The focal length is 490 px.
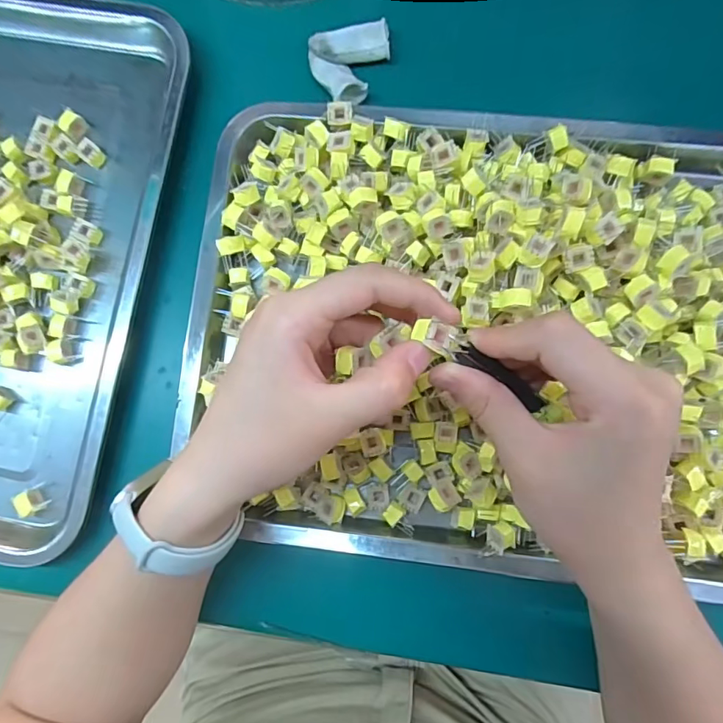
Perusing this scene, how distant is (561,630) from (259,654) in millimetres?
282

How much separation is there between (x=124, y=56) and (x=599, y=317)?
38.0cm

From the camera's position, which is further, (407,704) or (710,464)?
(407,704)

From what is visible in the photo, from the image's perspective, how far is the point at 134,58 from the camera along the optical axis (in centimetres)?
36.9

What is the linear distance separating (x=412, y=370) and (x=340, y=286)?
4.7cm

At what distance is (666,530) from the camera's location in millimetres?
306

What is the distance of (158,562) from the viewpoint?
0.23 m

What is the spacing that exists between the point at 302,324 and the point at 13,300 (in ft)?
0.84

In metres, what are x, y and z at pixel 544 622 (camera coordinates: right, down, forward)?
(0.118, 0.169, 0.314)

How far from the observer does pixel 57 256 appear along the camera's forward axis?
338mm

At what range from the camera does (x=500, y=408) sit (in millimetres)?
213

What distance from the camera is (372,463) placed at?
0.32 meters

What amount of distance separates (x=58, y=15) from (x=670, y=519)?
54.3 centimetres

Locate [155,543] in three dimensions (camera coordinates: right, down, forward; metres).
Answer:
(-0.097, 0.085, 0.223)

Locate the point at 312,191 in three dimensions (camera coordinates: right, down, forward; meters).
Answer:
(-0.033, -0.113, 0.331)

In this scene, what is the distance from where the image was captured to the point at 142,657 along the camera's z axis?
0.27m

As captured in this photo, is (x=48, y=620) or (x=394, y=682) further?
(x=394, y=682)

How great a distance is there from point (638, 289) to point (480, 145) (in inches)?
5.30

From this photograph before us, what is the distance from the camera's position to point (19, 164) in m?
0.35

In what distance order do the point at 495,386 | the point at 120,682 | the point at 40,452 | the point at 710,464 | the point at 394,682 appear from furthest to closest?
1. the point at 394,682
2. the point at 40,452
3. the point at 710,464
4. the point at 120,682
5. the point at 495,386

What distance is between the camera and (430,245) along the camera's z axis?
317mm

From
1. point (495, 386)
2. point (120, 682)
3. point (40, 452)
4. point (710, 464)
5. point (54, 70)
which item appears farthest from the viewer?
point (54, 70)

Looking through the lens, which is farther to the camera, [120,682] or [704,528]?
[704,528]
